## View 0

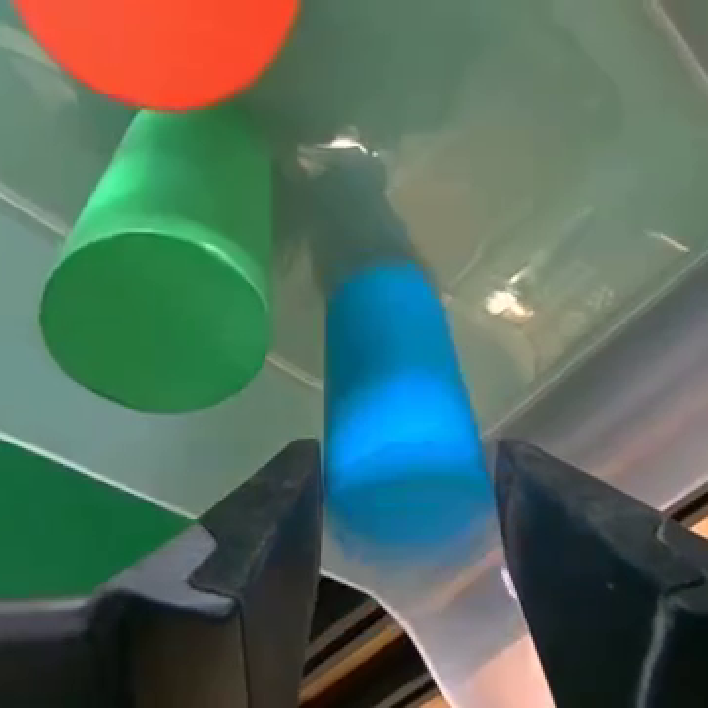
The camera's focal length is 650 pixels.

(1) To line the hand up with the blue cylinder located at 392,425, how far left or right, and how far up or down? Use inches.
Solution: left: 0.2 and up: 0.3
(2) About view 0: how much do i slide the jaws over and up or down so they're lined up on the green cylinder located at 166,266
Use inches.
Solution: left: 1.4 and up: 1.5
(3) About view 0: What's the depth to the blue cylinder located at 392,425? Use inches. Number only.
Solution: 4.1
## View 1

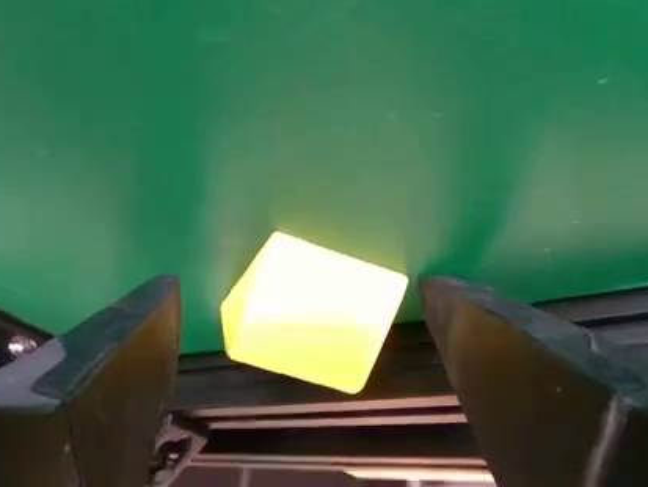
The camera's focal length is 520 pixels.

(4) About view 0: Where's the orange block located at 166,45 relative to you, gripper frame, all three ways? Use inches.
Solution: left: 1.2, up: 2.5 and back: 0.8
